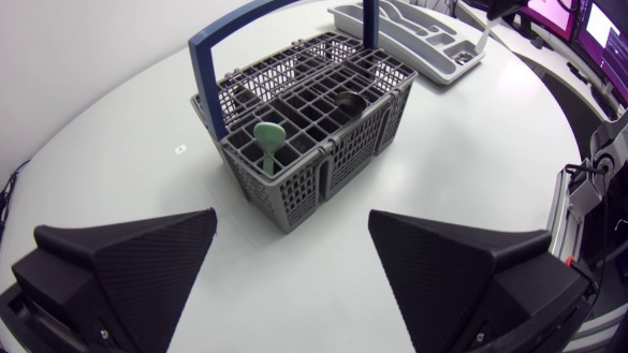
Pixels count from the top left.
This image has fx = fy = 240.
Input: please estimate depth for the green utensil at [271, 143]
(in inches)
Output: About 7.0 inches.
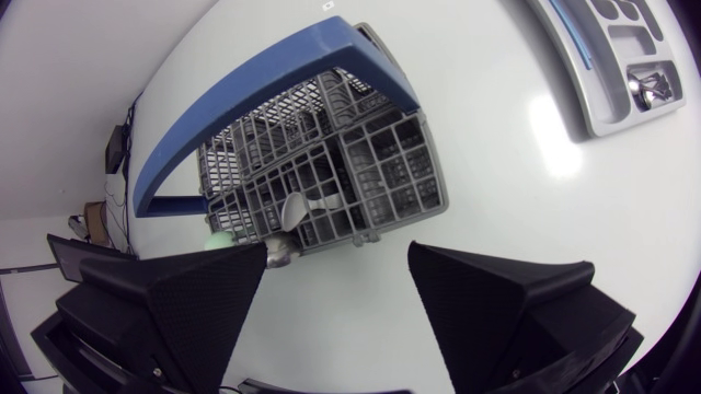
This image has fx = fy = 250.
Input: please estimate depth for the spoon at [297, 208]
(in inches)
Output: About 7.2 inches.
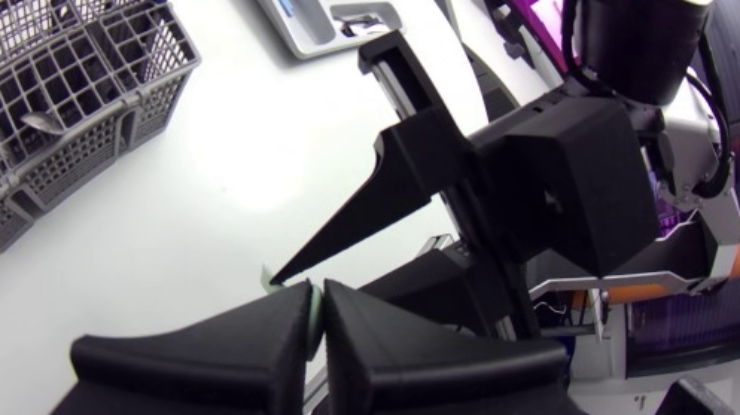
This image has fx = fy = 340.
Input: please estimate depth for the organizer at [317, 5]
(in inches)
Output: About 16.4 inches.
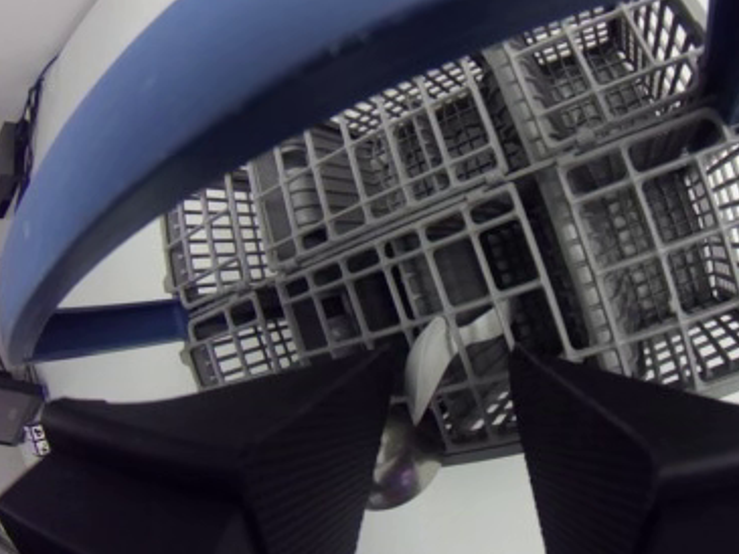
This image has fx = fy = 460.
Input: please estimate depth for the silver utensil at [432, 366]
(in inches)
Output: About 4.8 inches.
